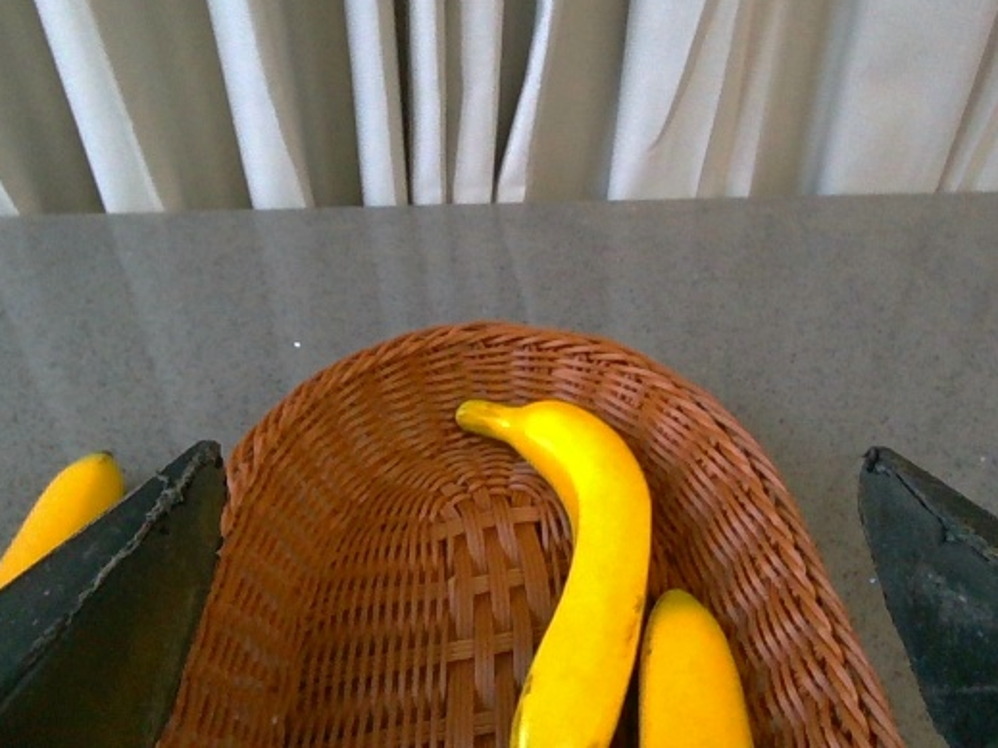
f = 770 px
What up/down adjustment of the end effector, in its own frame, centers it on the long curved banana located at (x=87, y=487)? 7.4 inches down.
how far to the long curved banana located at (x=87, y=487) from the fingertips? Around 12.9 inches.
